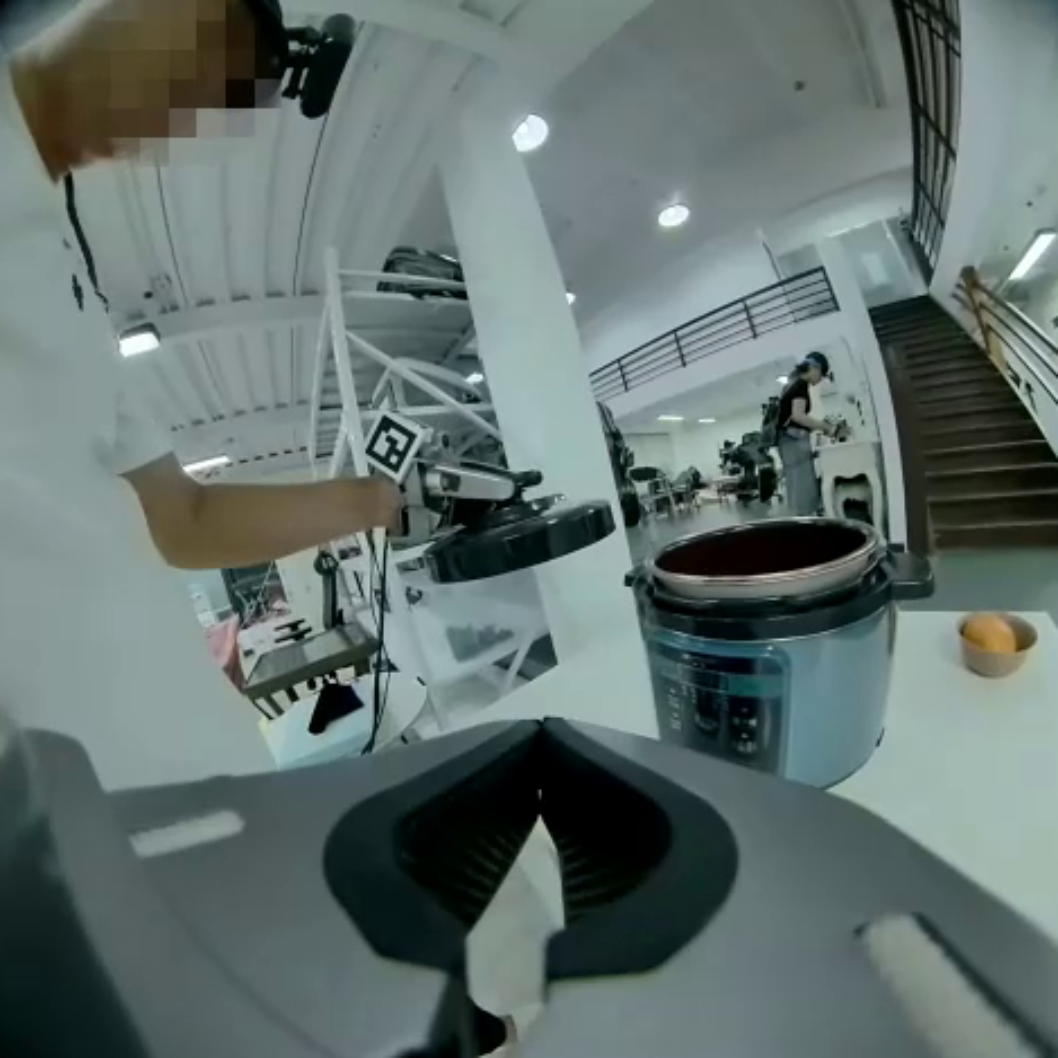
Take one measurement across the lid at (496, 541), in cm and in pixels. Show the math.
True size ≈ 21.1 cm
Opposite edges: (424, 560), (612, 513)
Size in pixels = sqrt((612 - 424)^2 + (560 - 513)^2) = 194 px
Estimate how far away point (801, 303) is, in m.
4.151
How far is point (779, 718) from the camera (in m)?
0.202
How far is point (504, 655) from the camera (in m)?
1.180
